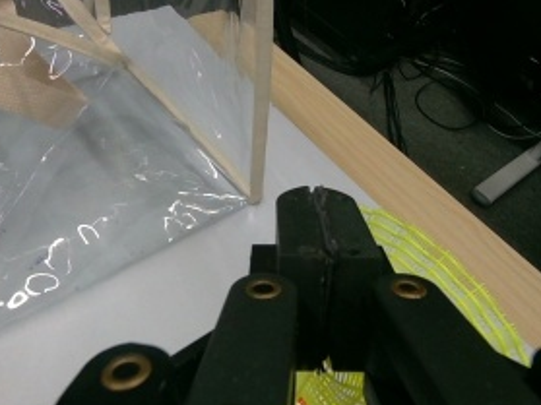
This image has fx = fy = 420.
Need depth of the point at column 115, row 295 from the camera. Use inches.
10.9 inches

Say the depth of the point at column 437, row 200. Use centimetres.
41.4 centimetres

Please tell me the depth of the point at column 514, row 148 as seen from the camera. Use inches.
60.2 inches

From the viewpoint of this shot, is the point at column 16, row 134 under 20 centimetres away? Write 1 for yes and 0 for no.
0

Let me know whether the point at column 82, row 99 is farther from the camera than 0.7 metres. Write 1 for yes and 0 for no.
0

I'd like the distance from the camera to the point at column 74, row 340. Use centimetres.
25.7 centimetres

